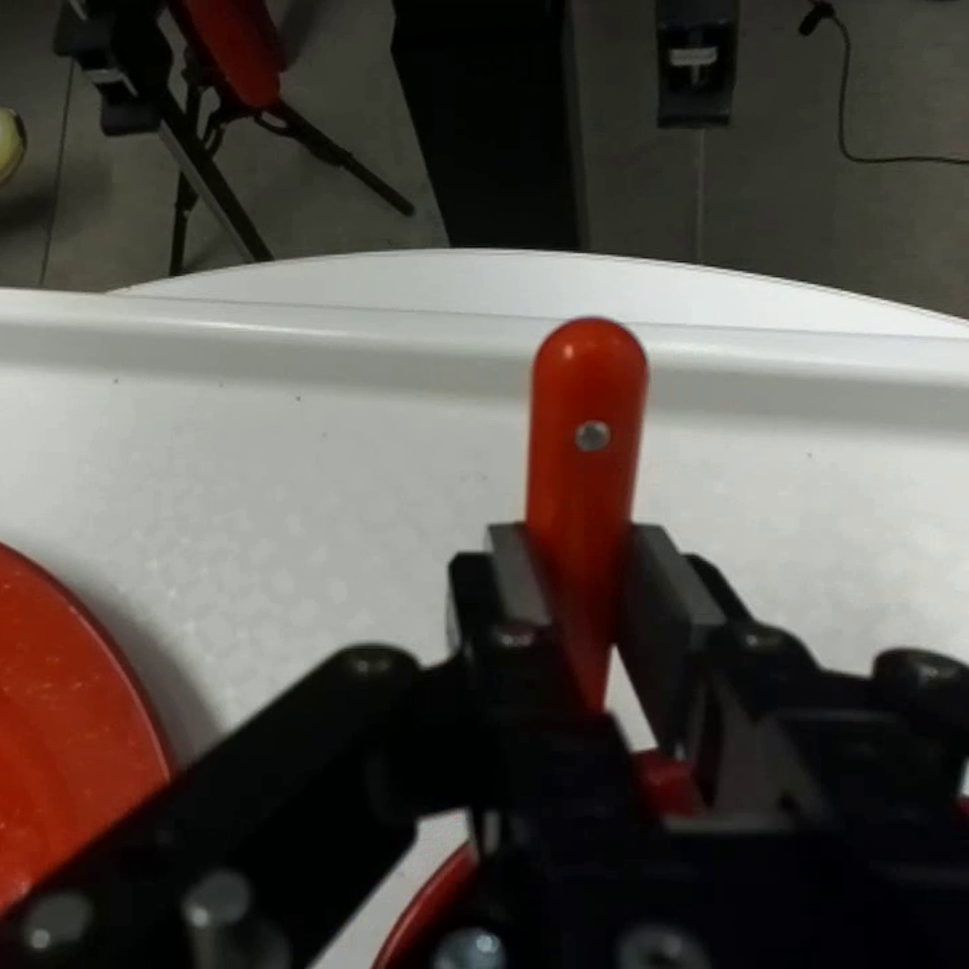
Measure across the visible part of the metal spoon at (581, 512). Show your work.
Actual size ≈ 1.7 cm
Edge pixels: (525, 507), (631, 518)
Size in pixels = √((631 - 525)² + (518 - 507)²) = 107 px
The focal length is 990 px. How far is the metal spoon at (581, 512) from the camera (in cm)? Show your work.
Depth = focal length · actual size / size in pixels = 990 · 1.7 / 107 = 15.7 cm
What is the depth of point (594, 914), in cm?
7.6
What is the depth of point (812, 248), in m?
1.144
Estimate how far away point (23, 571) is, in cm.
27.8
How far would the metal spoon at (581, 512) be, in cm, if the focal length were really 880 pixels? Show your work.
Depth = focal length · actual size / size in pixels = 880 · 1.7 / 107 = 14.0 cm
